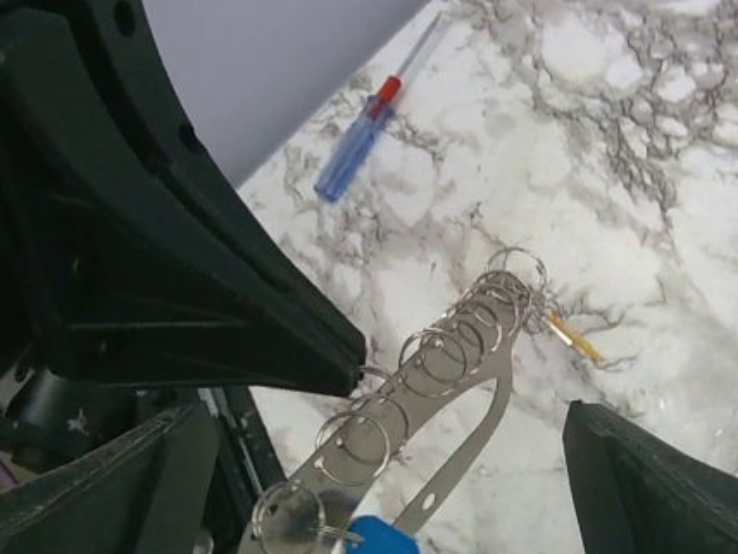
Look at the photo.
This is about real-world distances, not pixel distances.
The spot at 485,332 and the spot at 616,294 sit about 0.180m from each other.
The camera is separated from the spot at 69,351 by 0.190m.
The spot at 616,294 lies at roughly 0.377m from the camera.
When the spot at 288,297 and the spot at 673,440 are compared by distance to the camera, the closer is the spot at 288,297.
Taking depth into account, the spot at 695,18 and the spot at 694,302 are 0.217m apart.
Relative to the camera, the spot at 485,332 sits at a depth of 0.228m.
